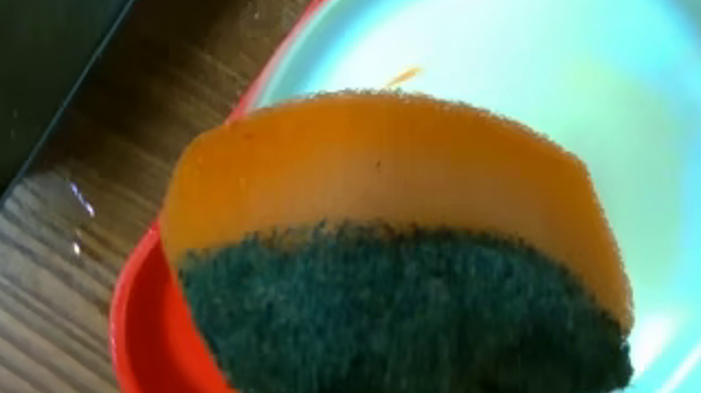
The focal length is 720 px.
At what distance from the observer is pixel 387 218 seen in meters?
0.07

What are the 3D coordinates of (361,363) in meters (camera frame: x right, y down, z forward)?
(0.001, 0.016, 0.071)

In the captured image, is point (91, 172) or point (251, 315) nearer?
point (251, 315)

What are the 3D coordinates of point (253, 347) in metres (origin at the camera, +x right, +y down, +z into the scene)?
(-0.010, 0.015, 0.075)

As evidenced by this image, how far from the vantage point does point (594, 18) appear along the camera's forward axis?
220mm

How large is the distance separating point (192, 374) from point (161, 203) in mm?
56

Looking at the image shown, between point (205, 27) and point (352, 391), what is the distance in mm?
167

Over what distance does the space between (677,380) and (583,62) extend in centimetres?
12.0

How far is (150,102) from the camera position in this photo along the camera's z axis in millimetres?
219

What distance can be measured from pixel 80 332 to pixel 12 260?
0.03m

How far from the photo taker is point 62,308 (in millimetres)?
230

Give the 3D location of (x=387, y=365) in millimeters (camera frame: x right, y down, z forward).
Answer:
(4, 17, 71)

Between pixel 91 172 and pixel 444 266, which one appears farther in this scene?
pixel 91 172

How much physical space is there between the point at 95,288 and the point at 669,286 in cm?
19.1

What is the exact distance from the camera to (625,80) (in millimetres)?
226

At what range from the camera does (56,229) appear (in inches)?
8.84

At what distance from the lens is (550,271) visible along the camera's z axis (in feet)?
0.26

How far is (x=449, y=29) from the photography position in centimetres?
21.7

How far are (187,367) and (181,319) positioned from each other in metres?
0.02

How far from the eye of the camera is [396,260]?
72 millimetres
